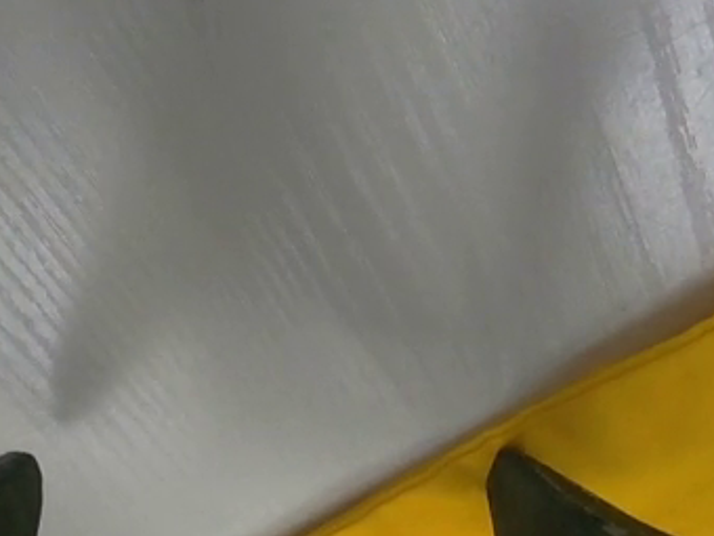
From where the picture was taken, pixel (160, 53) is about 0.116 m away.
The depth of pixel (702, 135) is 0.121 m.
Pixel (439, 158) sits 0.123 m from the camera.
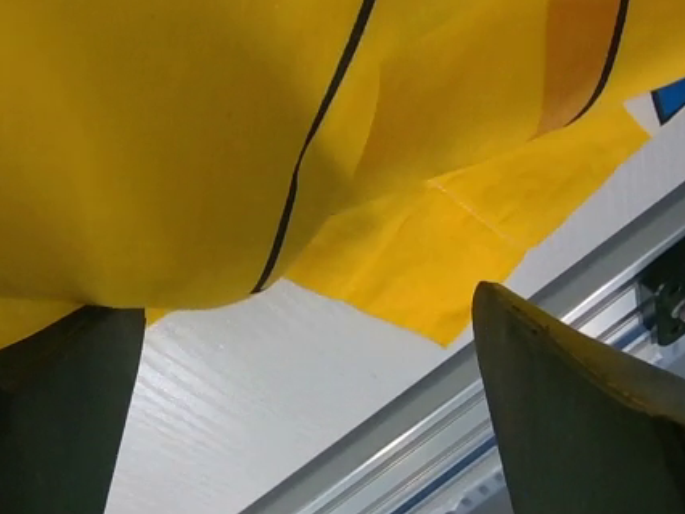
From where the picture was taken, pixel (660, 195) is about 0.248 m away.
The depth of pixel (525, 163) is 0.186 m.
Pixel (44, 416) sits 0.093 m from the camera.
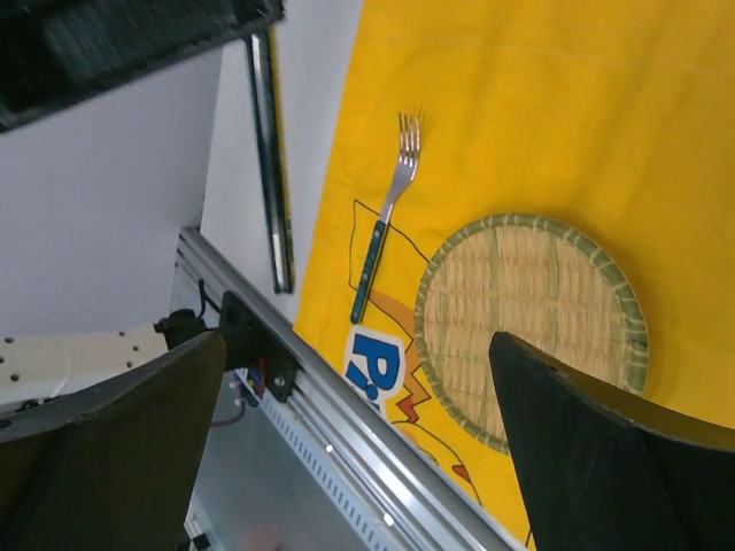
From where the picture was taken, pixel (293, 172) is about 0.542 m away.
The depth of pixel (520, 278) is 0.328 m.
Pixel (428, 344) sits 0.387 m from the camera.
